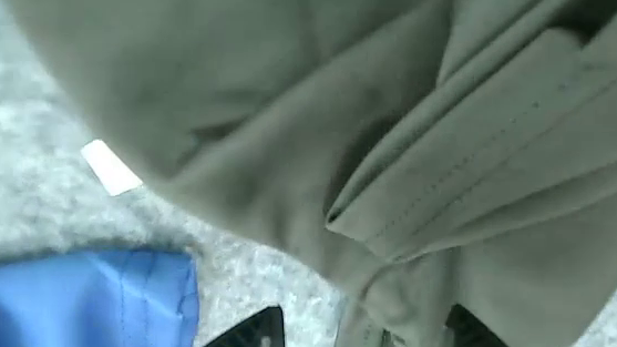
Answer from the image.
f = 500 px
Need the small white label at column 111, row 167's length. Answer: 0.016 m
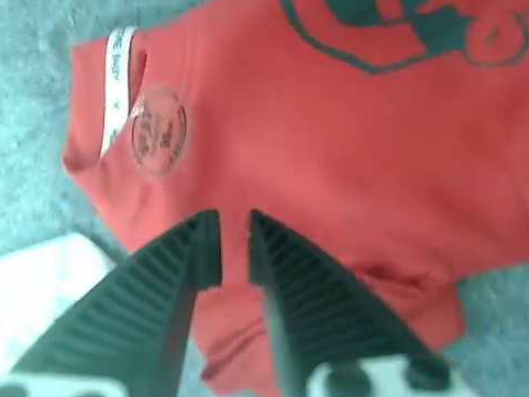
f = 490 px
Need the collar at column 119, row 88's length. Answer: 0.053 m
